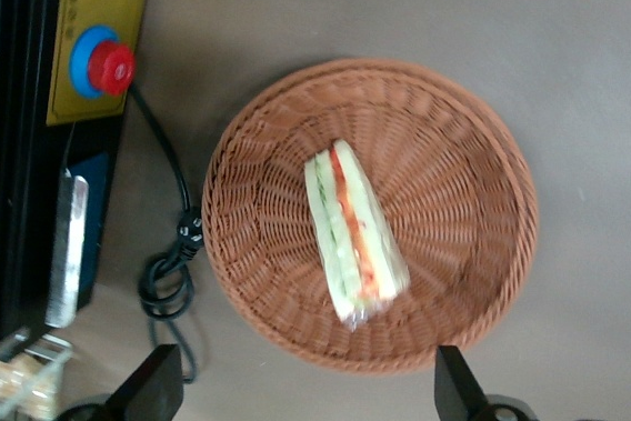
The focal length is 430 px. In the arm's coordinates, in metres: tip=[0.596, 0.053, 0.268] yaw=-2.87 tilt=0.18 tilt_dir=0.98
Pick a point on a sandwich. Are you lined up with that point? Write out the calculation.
Sandwich: pixel (354, 232)
Going straight down, the gripper lands at: (359, 215)
Offset right in the image ≈ -0.002 m
Offset up in the image ≈ -0.012 m
Image right, in the arm's axes = (cos(yaw), sin(yaw)) = (cos(-2.87), sin(-2.87)) = (-0.963, -0.268)
Image up, in the arm's axes = (-sin(yaw), cos(yaw)) = (0.268, -0.963)
Move = offset right · image right + offset up · image up = -0.002 · (-0.963, -0.268) + (-0.012) · (0.268, -0.963) = (-0.001, 0.012) m
New position = tip + move = (0.596, 0.053) + (-0.001, 0.012) = (0.595, 0.065) m
Length of the move = √((-0.001)² + 0.012²) = 0.012 m
Lined up (within 0.02 m)? 0.012 < 0.02, so yes
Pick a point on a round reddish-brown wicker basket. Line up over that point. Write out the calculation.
Round reddish-brown wicker basket: pixel (242, 163)
Going straight down, the gripper lands at: (359, 215)
Offset right in the image ≈ -0.111 m
Offset up in the image ≈ 0.031 m
Image right, in the arm's axes = (cos(yaw), sin(yaw)) = (cos(-2.87), sin(-2.87)) = (-0.963, -0.268)
Image up, in the arm's axes = (-sin(yaw), cos(yaw)) = (0.268, -0.963)
Move = offset right · image right + offset up · image up = -0.111 · (-0.963, -0.268) + 0.031 · (0.268, -0.963) = (0.115, 0.000) m
New position = tip + move = (0.596, 0.053) + (0.115, 0.000) = (0.711, 0.053) m
Length of the move = √(0.115² + 0.000²) = 0.115 m
Lined up already (within 0.02 m)? 0.115 ≥ 0.02, so no
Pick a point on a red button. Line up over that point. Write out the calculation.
Red button: pixel (109, 68)
Going straight down, the gripper lands at: (359, 215)
Offset right in the image ≈ -0.193 m
Offset up in the image ≈ 0.113 m
Image right, in the arm's axes = (cos(yaw), sin(yaw)) = (cos(-2.87), sin(-2.87)) = (-0.963, -0.268)
Image up, in the arm's axes = (-sin(yaw), cos(yaw)) = (0.268, -0.963)
Move = offset right · image right + offset up · image up = -0.193 · (-0.963, -0.268) + 0.113 · (0.268, -0.963) = (0.216, -0.057) m
New position = tip + move = (0.596, 0.053) + (0.216, -0.057) = (0.812, -0.004) m
Length of the move = √(0.216² + (-0.057)²) = 0.223 m
Lined up already (within 0.02 m)? 0.223 ≥ 0.02, so no
